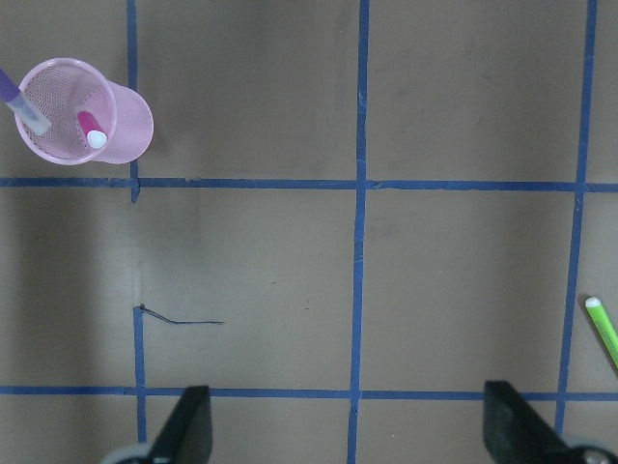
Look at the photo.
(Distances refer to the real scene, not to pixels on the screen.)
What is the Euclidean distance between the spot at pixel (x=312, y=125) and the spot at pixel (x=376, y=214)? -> That's roughly 0.118 m.
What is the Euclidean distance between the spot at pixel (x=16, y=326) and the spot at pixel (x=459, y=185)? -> That's roughly 0.521 m.
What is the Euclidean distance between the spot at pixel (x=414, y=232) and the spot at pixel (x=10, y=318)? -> That's roughly 0.467 m.
